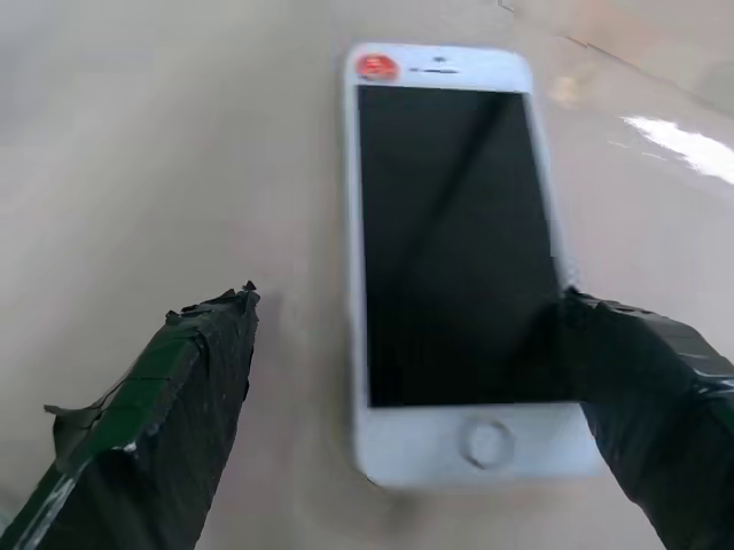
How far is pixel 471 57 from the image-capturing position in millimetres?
140

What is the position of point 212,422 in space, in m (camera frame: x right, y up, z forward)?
(-0.024, -0.024, 0.073)

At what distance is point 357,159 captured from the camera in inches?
4.74

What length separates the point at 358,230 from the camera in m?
0.111

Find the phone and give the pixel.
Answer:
(453,251)

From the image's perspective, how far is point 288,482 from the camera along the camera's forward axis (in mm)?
91

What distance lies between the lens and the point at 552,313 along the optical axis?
10.3cm

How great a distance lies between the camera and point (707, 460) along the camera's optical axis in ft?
0.192

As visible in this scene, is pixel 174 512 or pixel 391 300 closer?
pixel 174 512

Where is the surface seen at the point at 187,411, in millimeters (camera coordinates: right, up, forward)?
(-24, -19, 64)

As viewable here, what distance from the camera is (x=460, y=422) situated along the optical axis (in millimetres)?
92

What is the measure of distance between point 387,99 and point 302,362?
78 mm

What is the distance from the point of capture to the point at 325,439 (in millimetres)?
96

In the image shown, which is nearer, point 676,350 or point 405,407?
point 676,350

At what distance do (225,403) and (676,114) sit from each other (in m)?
0.164

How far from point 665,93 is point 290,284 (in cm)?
14.2

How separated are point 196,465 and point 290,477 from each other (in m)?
0.029

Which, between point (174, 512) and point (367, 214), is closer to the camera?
point (174, 512)
